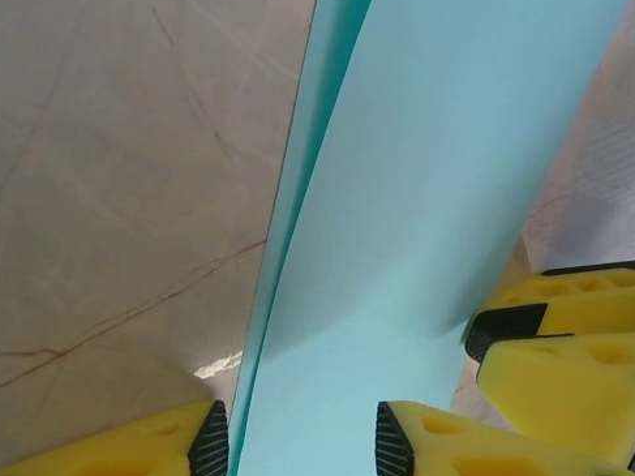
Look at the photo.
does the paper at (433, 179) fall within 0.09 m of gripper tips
yep

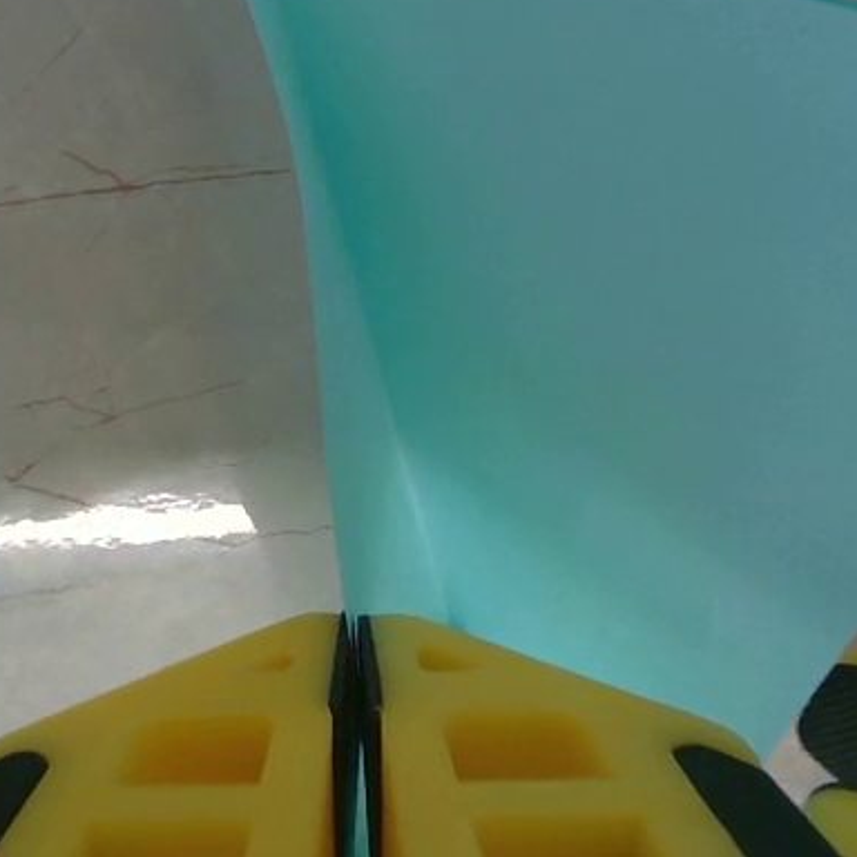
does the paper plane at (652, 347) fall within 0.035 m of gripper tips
nope

